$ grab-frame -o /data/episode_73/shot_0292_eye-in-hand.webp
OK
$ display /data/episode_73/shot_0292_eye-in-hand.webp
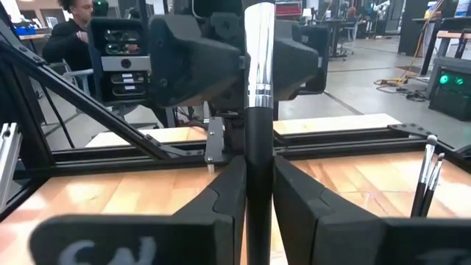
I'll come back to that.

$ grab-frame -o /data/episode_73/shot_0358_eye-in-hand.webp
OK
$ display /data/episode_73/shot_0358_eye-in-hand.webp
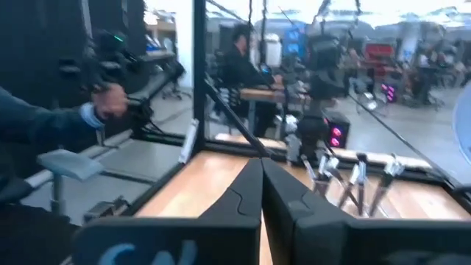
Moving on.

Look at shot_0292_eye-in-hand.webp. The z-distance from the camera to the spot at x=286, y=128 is 0.6 m.
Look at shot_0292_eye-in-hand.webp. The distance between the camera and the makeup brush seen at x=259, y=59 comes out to 0.1 m.
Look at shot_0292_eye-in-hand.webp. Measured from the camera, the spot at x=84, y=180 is 0.4 m away.
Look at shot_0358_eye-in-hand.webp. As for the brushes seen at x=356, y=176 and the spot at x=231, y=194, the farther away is the brushes seen at x=356, y=176.
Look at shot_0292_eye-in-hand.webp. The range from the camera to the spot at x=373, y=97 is 3.2 m.
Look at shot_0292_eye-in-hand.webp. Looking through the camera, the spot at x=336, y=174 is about 0.4 m away.
